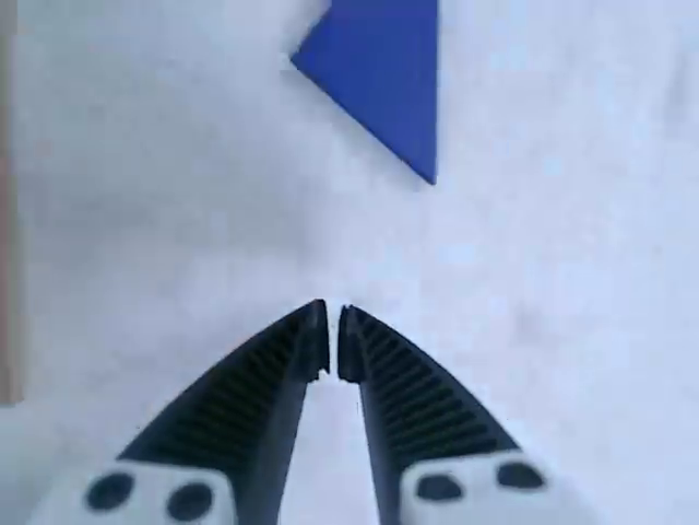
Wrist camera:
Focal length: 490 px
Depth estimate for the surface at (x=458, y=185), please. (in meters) 0.132 m.
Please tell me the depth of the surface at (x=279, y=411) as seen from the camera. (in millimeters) 96 mm.
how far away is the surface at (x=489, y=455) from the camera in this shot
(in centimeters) 8.2 cm.
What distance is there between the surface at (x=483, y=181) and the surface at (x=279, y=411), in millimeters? 79 mm.
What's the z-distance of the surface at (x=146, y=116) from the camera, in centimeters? 12.9 cm.
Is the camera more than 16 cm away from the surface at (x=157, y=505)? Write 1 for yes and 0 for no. 0
